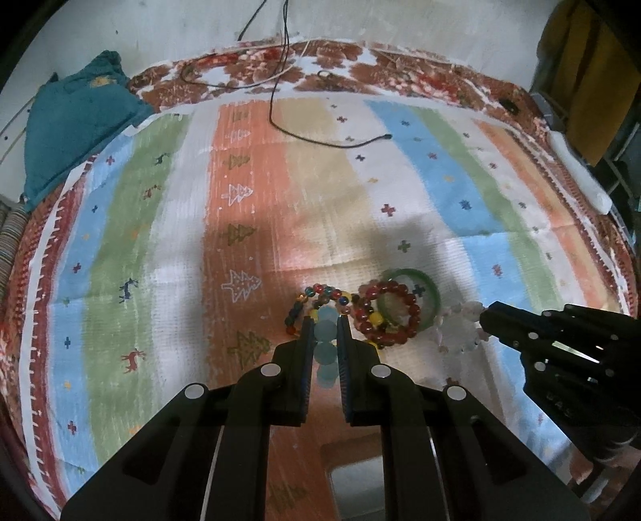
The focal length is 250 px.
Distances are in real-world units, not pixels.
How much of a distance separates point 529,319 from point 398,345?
13.8 centimetres

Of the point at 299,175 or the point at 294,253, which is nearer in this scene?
the point at 294,253

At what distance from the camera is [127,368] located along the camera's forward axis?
18.2 cm

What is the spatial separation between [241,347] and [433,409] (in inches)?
7.48

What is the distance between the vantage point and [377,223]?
29.9cm

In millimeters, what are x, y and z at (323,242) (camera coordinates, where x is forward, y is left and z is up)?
(280, 1, 25)

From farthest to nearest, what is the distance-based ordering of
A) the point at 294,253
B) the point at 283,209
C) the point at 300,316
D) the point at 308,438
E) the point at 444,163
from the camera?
the point at 444,163, the point at 283,209, the point at 294,253, the point at 300,316, the point at 308,438

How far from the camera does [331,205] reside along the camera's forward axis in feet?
1.01

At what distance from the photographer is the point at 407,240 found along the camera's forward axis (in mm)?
291

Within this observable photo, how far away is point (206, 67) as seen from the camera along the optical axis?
47.9cm

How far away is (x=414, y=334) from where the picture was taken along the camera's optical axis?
0.24 m

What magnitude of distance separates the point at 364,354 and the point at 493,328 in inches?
4.50

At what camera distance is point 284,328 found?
23.0cm

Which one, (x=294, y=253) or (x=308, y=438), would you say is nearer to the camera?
(x=308, y=438)

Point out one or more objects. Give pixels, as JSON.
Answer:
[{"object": "white beaded bracelet", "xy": [461, 326]}]

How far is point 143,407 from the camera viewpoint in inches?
6.53

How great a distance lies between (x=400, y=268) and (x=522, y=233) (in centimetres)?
28.1

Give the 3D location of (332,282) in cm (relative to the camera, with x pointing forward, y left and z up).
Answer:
(25.9, -0.8, -1.9)
